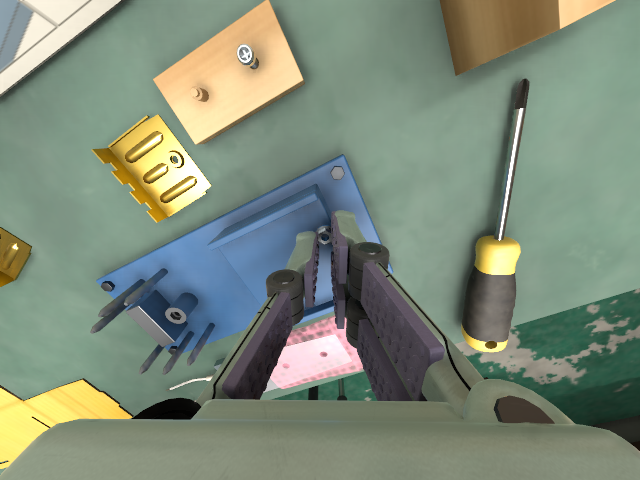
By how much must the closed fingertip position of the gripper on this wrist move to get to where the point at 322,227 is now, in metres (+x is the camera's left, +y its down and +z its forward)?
(0.001, -0.018, 0.011)

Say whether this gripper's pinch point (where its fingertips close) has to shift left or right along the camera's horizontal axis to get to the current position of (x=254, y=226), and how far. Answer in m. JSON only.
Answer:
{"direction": "left", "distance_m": 0.044}

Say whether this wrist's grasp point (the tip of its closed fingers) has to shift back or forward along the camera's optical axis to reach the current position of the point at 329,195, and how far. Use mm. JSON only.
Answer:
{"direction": "forward", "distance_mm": 37}

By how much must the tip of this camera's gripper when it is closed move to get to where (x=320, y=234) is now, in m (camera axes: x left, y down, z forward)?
(0.003, -0.013, 0.009)

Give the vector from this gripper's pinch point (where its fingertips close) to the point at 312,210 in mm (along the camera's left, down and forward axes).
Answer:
(8, -29, 19)

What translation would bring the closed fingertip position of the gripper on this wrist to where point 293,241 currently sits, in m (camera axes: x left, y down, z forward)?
(0.021, -0.009, 0.029)

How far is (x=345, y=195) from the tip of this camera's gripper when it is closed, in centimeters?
5.8

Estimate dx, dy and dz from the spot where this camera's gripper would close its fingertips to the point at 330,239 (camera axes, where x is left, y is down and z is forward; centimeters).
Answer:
(-0.3, -1.0, 1.0)

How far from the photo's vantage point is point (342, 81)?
0.477 ft

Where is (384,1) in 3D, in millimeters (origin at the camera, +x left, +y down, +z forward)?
(-36, -133, 130)

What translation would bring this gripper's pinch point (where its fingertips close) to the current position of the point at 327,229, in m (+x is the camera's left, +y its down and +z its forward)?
(-0.002, -0.016, 0.011)

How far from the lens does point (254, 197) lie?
0.18 metres

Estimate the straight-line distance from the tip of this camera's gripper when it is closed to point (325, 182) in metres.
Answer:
0.06

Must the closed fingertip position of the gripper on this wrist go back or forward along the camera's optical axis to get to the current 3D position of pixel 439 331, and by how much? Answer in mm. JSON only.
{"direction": "back", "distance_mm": 77}

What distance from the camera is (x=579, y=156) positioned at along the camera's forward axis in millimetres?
161

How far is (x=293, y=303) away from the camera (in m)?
0.09

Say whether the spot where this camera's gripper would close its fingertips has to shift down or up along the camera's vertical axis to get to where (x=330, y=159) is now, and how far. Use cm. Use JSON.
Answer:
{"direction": "up", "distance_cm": 6.7}
